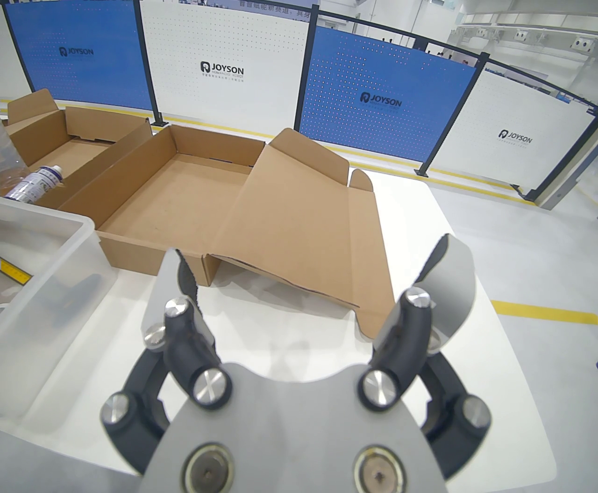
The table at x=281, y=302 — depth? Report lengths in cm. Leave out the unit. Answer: 30.3
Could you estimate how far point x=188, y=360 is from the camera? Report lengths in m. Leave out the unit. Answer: 0.067
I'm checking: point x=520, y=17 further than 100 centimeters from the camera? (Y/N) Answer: Y
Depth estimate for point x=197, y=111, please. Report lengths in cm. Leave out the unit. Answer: 232.9
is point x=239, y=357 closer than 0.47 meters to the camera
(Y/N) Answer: Y
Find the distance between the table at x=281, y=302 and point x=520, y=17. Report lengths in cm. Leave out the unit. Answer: 418.7
